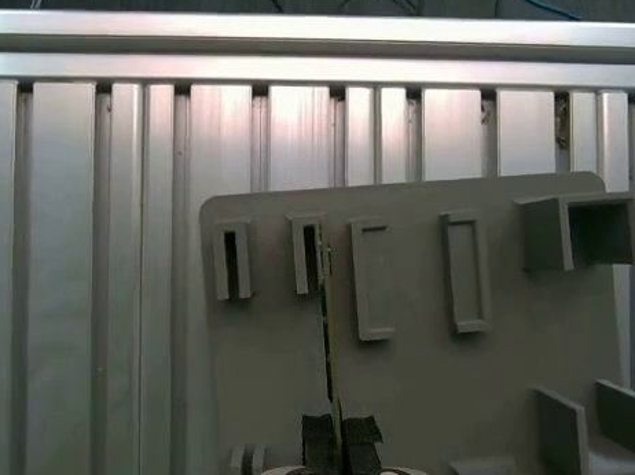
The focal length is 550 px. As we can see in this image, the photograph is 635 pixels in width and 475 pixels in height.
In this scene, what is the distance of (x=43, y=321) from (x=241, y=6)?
1000 mm

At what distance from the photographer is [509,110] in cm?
28.7

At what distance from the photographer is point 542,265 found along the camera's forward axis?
26.1cm

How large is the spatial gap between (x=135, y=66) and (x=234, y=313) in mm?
136

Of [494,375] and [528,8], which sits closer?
[494,375]

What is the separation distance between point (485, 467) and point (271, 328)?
0.128 metres

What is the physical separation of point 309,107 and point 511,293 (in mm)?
139

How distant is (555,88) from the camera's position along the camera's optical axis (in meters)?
0.290

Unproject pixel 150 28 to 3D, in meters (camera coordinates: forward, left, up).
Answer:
(0.274, 0.086, 0.107)

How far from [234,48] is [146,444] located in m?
0.208

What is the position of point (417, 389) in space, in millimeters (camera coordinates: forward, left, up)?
(272, -49, -75)

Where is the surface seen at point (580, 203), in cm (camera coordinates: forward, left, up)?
(24.2, -11.6, 1.5)

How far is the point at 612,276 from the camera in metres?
0.282

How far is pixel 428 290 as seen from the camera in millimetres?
273

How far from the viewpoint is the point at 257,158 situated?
11.08 inches

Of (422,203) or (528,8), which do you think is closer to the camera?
(422,203)

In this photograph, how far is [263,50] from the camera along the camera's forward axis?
28.6 centimetres

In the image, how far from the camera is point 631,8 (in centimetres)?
118.6

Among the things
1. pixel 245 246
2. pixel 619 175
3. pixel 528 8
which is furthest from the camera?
pixel 528 8

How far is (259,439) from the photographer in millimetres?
268

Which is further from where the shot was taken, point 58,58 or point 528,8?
point 528,8

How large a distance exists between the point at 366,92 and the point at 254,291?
0.117m

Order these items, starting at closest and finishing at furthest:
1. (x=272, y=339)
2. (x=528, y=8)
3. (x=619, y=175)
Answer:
(x=272, y=339) < (x=619, y=175) < (x=528, y=8)
